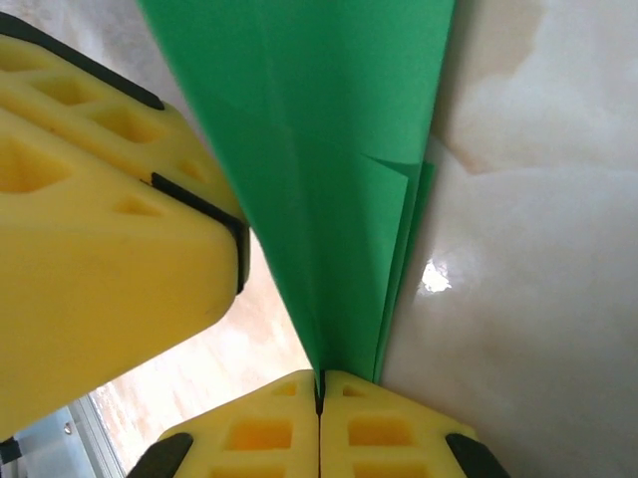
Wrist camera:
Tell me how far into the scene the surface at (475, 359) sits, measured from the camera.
That's 2.7 inches.

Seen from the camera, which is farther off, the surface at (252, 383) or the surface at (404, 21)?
That's the surface at (252, 383).

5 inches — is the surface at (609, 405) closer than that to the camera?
yes

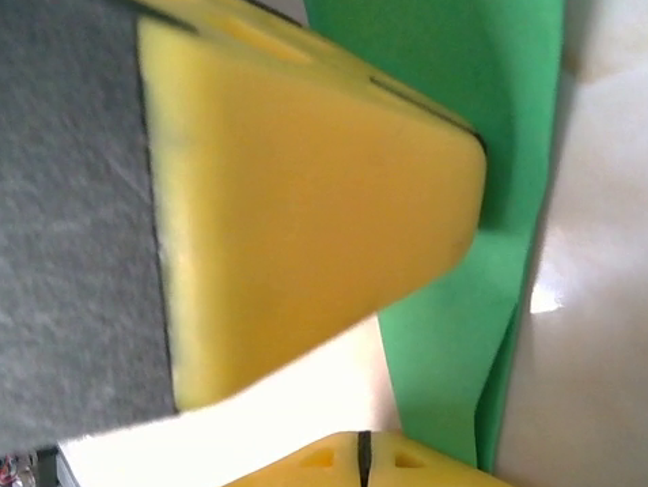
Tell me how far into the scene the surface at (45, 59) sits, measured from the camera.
That's 1.5 inches.

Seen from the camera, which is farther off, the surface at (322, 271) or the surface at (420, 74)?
That's the surface at (420, 74).

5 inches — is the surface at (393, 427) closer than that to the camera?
yes

